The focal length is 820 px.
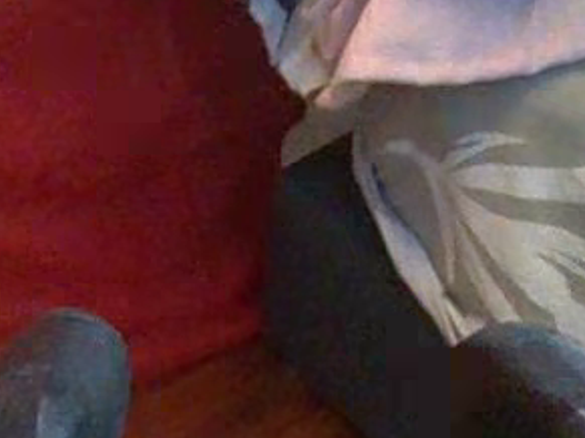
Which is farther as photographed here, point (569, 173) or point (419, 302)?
point (419, 302)

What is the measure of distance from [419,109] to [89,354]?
0.374 m

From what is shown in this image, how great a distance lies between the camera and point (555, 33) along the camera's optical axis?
36.9 centimetres

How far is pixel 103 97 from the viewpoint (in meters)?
0.526

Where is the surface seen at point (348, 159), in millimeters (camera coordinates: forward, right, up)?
(550, 36, 38)

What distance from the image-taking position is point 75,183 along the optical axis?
0.546 meters

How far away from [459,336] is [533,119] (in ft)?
0.452

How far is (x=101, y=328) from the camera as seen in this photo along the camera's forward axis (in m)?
0.096

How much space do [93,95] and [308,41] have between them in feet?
0.504

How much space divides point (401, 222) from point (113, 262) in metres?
0.229

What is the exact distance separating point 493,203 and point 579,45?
8.7 centimetres

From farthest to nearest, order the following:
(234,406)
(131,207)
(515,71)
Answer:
(234,406), (131,207), (515,71)

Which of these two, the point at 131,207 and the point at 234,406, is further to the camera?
the point at 234,406

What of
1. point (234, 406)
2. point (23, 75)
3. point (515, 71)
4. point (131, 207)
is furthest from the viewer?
point (234, 406)

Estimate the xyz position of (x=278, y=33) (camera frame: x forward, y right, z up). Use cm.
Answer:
(46.5, -0.9, 10.3)

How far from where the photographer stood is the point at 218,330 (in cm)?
71.3

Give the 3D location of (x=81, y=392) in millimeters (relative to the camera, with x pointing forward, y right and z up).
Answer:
(76, -21, -17)

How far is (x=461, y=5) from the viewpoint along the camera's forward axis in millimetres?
377

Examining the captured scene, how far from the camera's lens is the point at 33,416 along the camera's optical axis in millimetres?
68

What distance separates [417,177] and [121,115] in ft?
0.674

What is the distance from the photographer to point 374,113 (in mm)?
492

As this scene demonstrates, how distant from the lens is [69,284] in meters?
0.588

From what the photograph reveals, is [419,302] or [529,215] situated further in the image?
[419,302]
